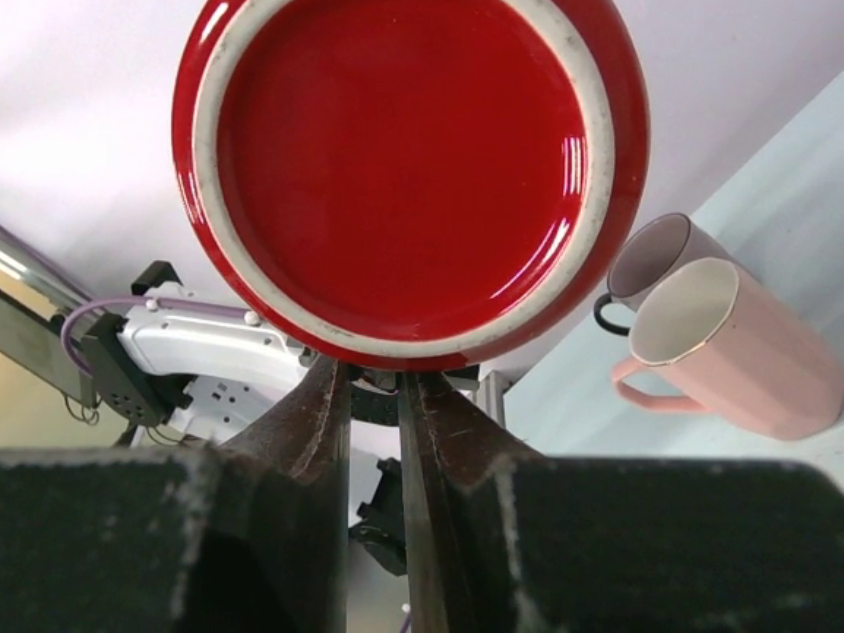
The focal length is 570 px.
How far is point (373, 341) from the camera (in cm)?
10.7
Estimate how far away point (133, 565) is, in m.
0.031
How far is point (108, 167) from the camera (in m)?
0.786
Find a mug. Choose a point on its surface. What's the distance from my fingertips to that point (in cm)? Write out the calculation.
Where the fingertips would meet: pixel (377, 350), depth ~ 14.9 cm
Mug: pixel (761, 363), depth ~ 32.9 cm
Forward = object depth - fingertip depth = 32.9 - 14.9 = 18.0 cm
Right of the fingertips ~ 22.1 cm
Down from the fingertips ~ 2.8 cm
Distance = sqrt(forward**2 + right**2 + down**2) = sqrt(18.0**2 + 22.1**2 + 2.8**2) = 28.6 cm
